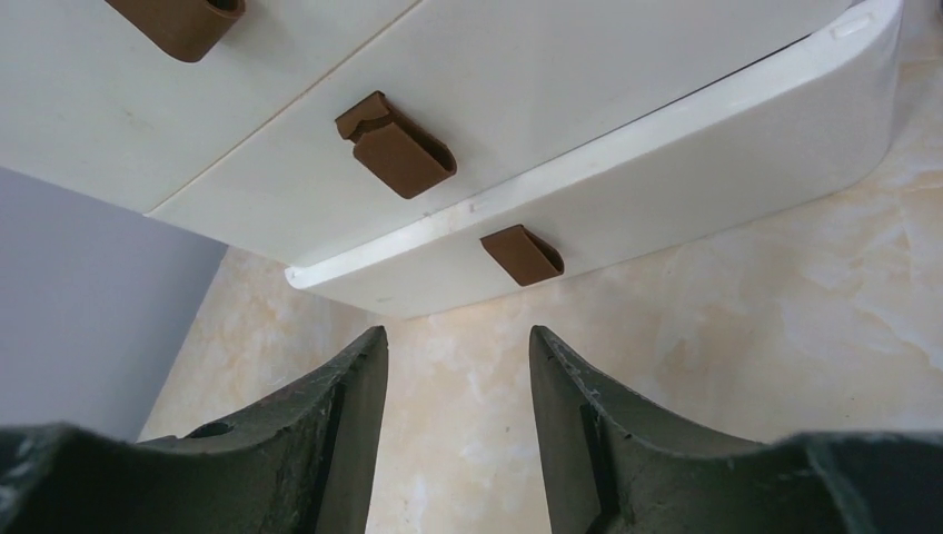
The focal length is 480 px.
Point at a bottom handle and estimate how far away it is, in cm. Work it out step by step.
Position in the image: (523, 254)
Edge pixels: (506, 271), (539, 238)
Apparent size = sqrt((539 - 506)**2 + (271 - 238)**2) = 47 px
Real size ~ 2.1 cm
Depth = focal length * real size / apparent size = 480 * 2.1 / 47 = 21.4 cm
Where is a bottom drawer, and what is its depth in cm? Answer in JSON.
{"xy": [690, 145], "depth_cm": 15.0}
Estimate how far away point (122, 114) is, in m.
0.141
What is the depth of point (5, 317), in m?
0.449
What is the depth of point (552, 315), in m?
0.240
